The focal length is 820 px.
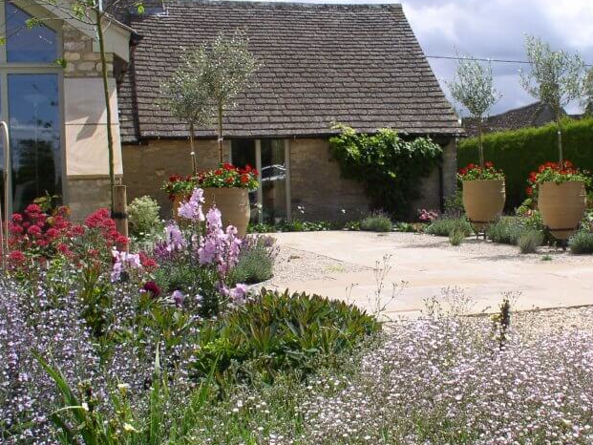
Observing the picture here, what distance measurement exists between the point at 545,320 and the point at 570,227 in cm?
656

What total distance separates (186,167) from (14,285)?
45.7ft

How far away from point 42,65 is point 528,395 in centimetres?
839

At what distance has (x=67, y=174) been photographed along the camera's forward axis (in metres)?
9.59

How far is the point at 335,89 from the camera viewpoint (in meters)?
19.0

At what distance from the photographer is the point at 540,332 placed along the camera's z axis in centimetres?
392

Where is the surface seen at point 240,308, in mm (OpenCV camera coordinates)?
(-296, 459, 4392)

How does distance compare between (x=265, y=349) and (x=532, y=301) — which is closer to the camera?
(x=265, y=349)

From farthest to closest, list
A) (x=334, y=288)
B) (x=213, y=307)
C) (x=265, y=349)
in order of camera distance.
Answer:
(x=334, y=288) > (x=213, y=307) > (x=265, y=349)

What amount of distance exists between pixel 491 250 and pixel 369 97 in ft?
27.2

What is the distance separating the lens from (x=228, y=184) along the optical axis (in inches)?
419

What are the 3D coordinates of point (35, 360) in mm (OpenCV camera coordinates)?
(-914, 487, 2973)

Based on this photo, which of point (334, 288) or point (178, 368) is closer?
point (178, 368)

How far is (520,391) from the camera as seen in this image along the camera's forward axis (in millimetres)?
2647

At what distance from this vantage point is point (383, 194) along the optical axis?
18.1 metres

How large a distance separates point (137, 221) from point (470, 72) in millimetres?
9087

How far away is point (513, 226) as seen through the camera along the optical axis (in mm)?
12536

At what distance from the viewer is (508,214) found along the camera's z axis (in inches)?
793

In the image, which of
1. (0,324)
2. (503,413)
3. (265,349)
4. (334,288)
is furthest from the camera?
(334,288)

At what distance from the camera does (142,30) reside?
1941 cm

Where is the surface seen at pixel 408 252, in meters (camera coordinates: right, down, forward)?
(1.52, 0.41, 11.07)

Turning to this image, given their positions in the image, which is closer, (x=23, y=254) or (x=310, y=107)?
(x=23, y=254)

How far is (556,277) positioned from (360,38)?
13956mm
